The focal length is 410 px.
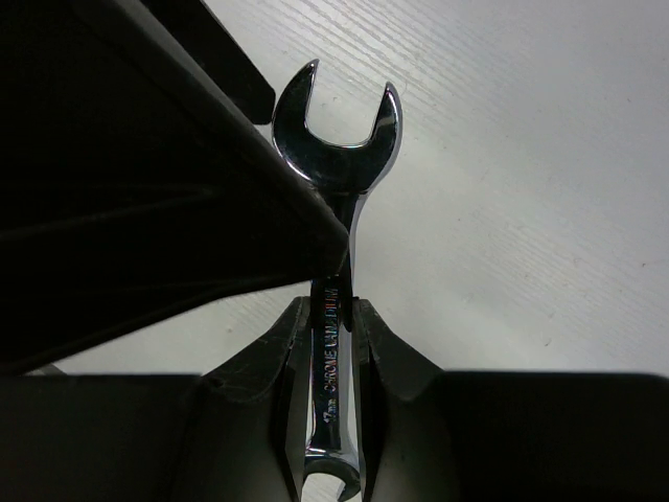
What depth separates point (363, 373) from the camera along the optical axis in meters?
0.080

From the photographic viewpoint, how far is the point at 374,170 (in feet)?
0.404

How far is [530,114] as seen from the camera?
0.226 metres

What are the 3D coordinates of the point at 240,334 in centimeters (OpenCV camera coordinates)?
(-5.9, 5.6, 27.0)

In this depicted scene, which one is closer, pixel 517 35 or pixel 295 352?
pixel 295 352

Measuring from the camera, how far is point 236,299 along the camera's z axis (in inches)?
10.54

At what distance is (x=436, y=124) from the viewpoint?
0.771 feet

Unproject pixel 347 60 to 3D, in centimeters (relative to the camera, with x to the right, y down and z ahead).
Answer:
(1.0, -11.0, 23.9)

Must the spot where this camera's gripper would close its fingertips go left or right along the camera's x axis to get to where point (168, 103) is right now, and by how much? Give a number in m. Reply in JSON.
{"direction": "left", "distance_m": 0.022}

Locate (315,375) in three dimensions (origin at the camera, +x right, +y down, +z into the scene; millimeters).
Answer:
(-5, 41, 132)

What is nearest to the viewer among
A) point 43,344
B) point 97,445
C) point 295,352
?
point 97,445

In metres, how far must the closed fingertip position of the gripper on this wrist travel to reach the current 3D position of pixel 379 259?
0.106

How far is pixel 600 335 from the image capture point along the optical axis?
23.4cm

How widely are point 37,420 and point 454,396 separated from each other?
1.29 inches

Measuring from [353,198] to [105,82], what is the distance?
0.083 metres

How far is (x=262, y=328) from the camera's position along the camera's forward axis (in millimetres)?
268

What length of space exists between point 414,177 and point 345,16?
0.101 m

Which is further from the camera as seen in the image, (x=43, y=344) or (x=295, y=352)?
(x=295, y=352)

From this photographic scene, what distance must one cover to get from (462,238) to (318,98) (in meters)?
0.119

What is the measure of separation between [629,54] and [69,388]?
0.280m

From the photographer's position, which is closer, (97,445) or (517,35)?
(97,445)

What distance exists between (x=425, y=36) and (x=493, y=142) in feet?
0.234

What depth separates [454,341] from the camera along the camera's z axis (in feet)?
0.814

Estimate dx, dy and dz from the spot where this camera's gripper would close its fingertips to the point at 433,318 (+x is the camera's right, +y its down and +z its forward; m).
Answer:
(0.062, 0.021, 0.100)

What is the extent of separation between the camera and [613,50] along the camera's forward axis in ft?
0.709

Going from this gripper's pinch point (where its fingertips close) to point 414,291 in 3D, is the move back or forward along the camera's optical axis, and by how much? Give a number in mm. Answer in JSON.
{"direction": "forward", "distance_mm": 99}

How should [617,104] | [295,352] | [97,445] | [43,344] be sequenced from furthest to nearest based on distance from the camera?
[617,104], [295,352], [43,344], [97,445]
